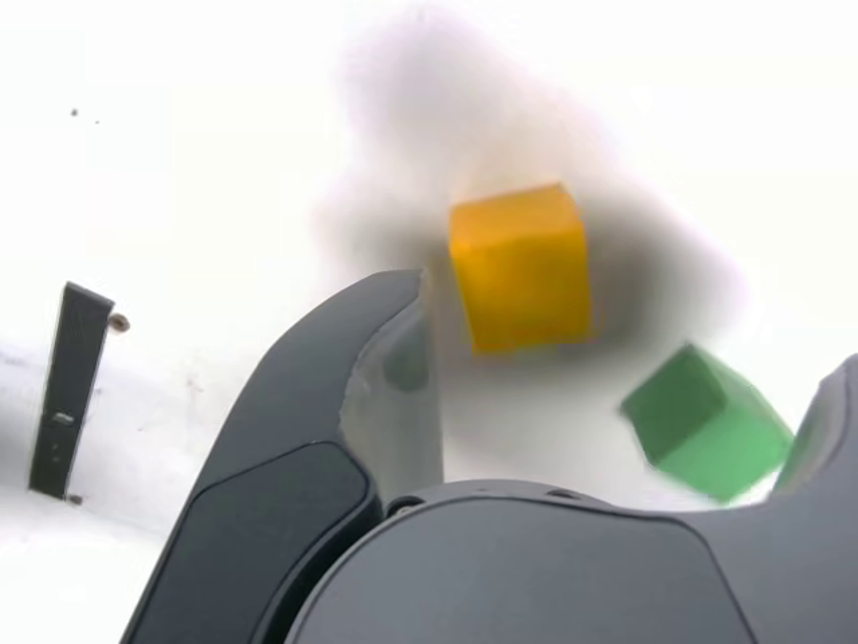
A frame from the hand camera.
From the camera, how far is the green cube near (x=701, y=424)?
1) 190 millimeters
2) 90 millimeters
1
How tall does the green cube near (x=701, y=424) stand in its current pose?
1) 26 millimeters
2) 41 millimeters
2
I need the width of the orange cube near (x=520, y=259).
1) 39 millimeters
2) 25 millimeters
1
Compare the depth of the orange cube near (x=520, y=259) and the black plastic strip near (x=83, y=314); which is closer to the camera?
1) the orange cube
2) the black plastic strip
1
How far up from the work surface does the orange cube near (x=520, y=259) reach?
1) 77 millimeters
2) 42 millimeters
2
